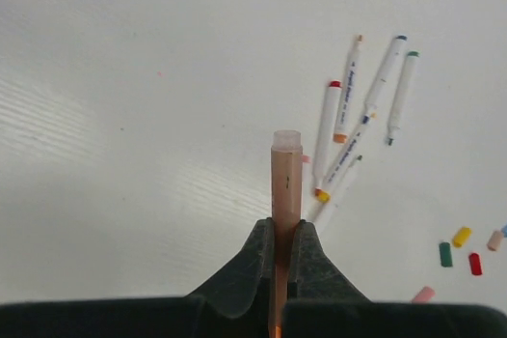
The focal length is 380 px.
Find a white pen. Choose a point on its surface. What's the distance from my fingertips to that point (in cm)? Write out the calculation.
Where the fingertips would meet: pixel (287, 228), depth: about 14.9 cm
White pen: pixel (412, 58), depth: about 42.3 cm
Ahead = object depth - fingertip depth = 42.3 - 14.9 = 27.4 cm
Right of the fingertips: about 12.9 cm
Down from the fingertips: about -16.1 cm
Total distance = sqrt(ahead^2 + right^2 + down^2) = sqrt(27.4^2 + 12.9^2 + (-16.1)^2) = 34.3 cm
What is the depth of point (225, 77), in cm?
30.8
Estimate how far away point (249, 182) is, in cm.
32.4
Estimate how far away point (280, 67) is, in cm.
33.5
